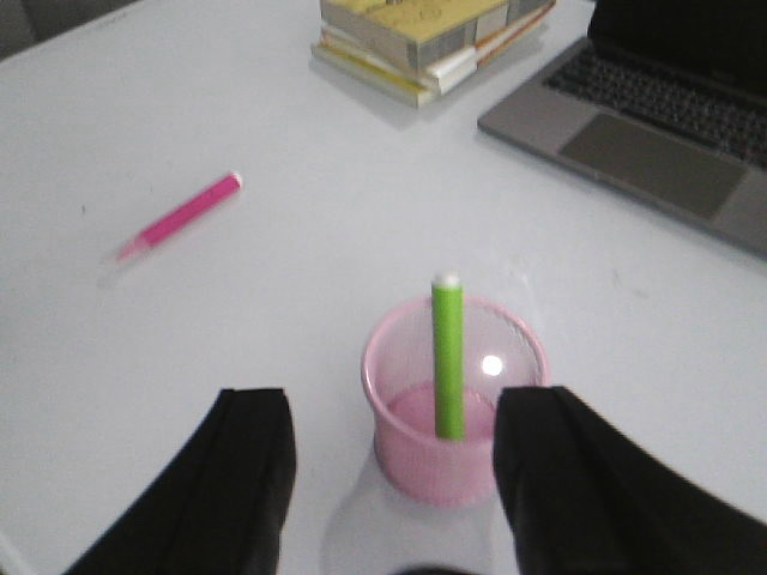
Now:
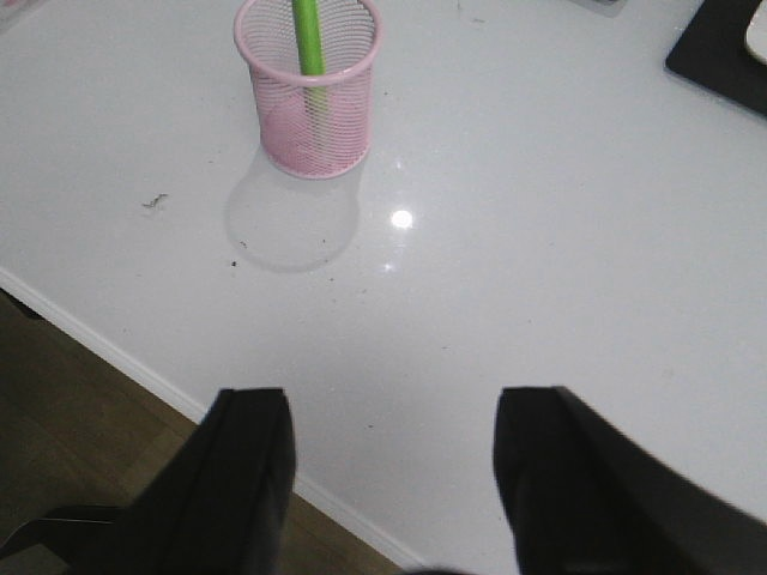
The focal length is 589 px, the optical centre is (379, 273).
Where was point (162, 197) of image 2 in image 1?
hidden
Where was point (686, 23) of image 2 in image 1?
out of view
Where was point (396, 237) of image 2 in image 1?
out of view
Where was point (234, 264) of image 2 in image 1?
out of view
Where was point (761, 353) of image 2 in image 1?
out of view
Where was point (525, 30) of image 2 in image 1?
[698, 307]
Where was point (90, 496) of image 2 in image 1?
out of view
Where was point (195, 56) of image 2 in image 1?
[309, 320]
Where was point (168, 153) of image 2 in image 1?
hidden
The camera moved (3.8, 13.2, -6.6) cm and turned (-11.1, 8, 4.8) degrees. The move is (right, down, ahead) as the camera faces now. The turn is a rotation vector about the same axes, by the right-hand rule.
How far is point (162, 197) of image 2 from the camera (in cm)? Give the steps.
Match in image 1: hidden, so can't triangulate
Depth ≈ 41.2 cm
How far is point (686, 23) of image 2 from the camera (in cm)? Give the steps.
Match in image 1: out of view, so can't triangulate
Depth ≈ 53.0 cm
